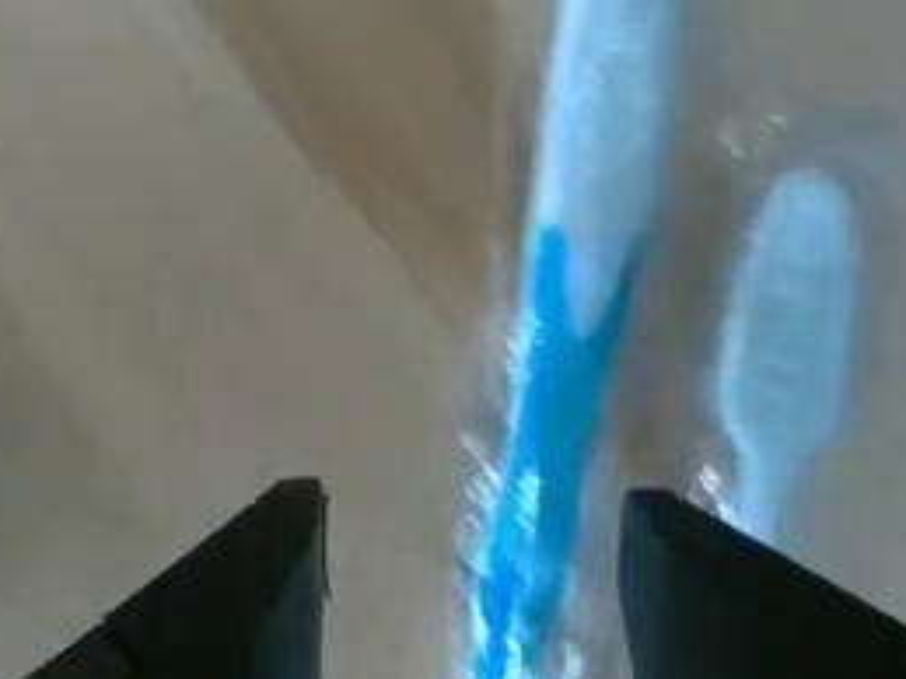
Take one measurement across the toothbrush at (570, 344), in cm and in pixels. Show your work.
Physical size ≈ 1.3 cm
Edges: (515, 336), (619, 351)
Size in pixels = √((619 − 515)² + (351 − 336)²) = 105 px
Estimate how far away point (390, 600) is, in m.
0.145
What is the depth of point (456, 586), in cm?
14.5
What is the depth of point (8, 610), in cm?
14.3
